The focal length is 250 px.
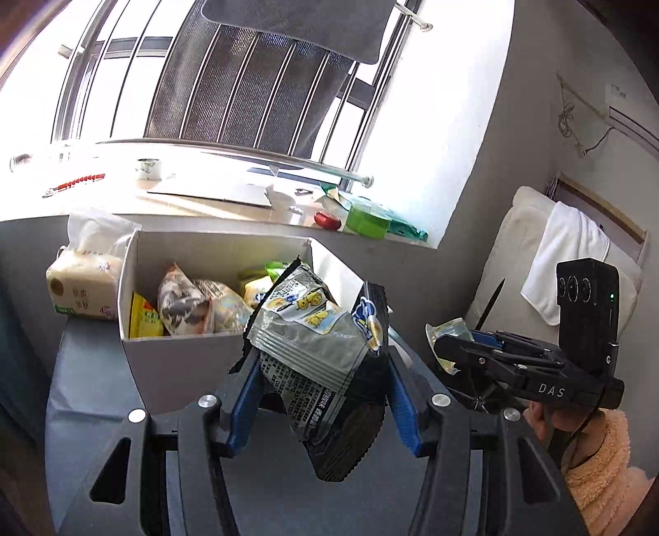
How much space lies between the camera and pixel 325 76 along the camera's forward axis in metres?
0.648

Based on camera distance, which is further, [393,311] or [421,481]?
[393,311]

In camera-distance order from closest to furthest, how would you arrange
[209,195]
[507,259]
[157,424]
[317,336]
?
[157,424], [317,336], [209,195], [507,259]

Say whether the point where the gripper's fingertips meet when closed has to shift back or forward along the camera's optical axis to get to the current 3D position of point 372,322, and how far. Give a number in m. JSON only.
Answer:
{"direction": "back", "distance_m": 0.020}

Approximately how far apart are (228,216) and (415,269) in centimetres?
53.8

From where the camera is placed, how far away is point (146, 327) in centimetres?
23.0

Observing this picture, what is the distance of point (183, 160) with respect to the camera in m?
0.638

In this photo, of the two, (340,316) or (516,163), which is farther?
(516,163)

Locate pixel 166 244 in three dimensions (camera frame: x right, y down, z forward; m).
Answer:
(-0.216, -0.057, 0.296)

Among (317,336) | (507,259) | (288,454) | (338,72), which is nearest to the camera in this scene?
(317,336)

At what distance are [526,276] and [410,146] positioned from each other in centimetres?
59.4

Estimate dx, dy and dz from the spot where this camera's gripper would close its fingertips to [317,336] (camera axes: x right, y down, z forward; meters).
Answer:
(-0.003, -0.014, -0.026)

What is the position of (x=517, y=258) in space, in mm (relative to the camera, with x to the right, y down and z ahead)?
(545, -76, 562)

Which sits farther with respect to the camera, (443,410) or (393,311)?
(393,311)

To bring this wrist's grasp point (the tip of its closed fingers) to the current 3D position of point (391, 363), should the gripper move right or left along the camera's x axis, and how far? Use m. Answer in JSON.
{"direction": "right", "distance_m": 0.028}

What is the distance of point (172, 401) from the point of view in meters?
0.192

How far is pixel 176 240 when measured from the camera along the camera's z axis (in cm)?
30.1

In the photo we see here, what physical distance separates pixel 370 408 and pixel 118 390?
0.895ft

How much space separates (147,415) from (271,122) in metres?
0.861

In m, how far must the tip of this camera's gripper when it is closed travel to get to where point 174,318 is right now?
0.175

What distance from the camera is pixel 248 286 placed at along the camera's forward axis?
35.2 cm

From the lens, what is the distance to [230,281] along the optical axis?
1.243 feet

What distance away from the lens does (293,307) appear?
0.404ft

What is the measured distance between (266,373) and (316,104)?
896mm

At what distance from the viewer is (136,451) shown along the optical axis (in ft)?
0.149

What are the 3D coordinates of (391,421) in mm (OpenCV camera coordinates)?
(88, 179, 291)

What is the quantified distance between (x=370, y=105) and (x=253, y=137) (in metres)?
0.510
